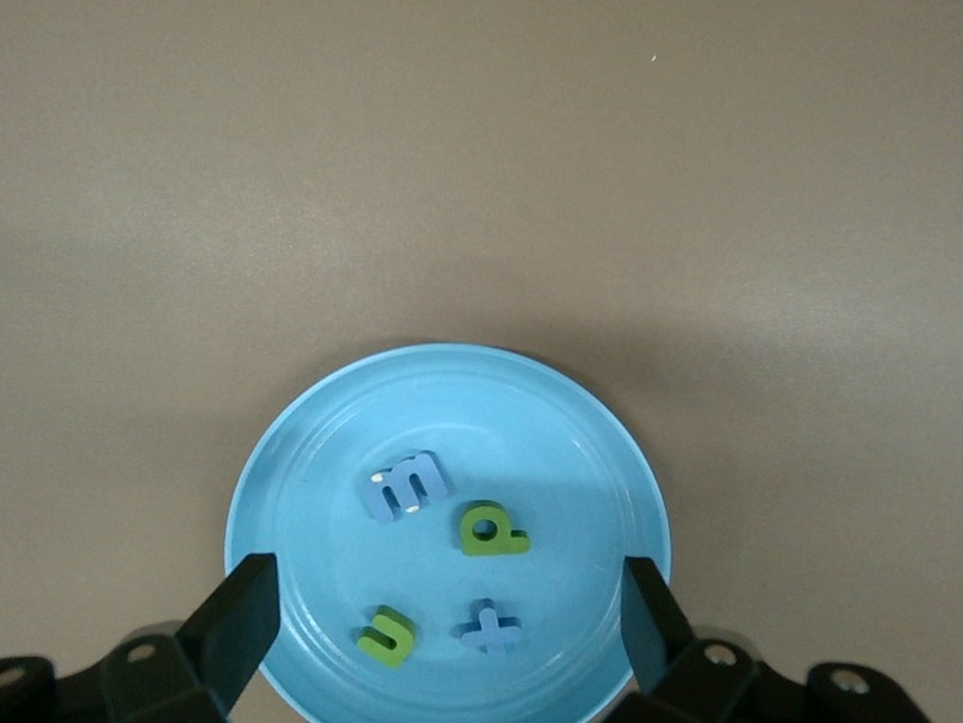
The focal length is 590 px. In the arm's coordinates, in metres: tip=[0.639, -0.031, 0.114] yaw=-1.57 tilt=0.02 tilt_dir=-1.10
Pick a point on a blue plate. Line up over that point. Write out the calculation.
Blue plate: at (516, 436)
Going straight down, the gripper lands at: (460, 478)
Gap right in the picture ≈ 0.027 m
Gap up in the picture ≈ 0.021 m
Picture right, in the arm's axes = (cos(yaw), sin(yaw)) = (cos(-1.57), sin(-1.57)) = (0.001, -1.000)
Picture up, in the arm's axes = (-sin(yaw), cos(yaw)) = (1.000, 0.001)
Move = gap right × picture right + gap up × picture up = 0.027 × (0.001, -1.000) + 0.021 × (1.000, 0.001) = (0.021, -0.027) m
Target = tip + move = (0.639, -0.031) + (0.021, -0.027) = (0.660, -0.058) m
Length of the move = √(0.021² + (-0.027)²) = 0.034 m
Already lined up (within 0.02 m)? 0.034 ≥ 0.02, so no
